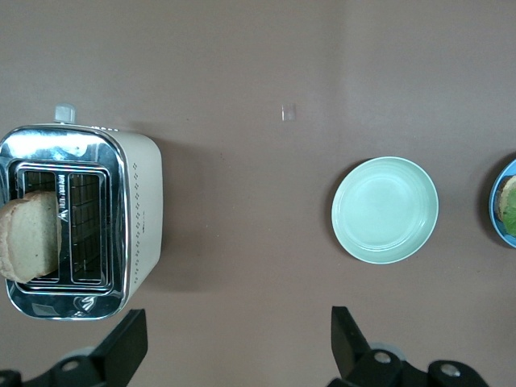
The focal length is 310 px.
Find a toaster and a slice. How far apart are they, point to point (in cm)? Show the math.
Toaster: pixel (102, 171), depth ≈ 36.8 cm
Slice: pixel (29, 225), depth ≈ 35.8 cm
Offset across the image ≈ 10.2 cm
Depth offset = 36.8 - 35.8 = 1.0 cm
Total distance = √(offset across the image² + depth offset²) = √(10.2² + 1.0²) = 10.2 cm
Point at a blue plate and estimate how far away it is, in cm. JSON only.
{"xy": [498, 225], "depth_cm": 58.4}
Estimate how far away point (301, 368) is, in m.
0.63
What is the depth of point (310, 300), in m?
0.61
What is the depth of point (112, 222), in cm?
38.0
